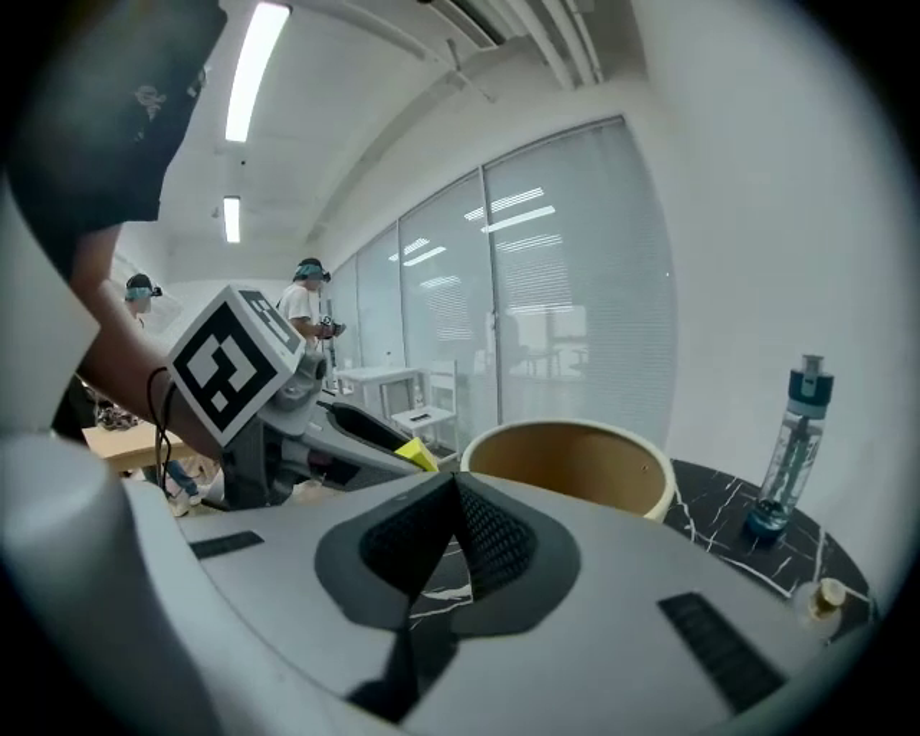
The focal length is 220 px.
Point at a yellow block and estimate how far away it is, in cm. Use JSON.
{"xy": [413, 450], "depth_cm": 17.2}
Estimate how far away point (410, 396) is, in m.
2.19
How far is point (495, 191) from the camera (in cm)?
132.8
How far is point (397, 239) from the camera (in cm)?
206.5
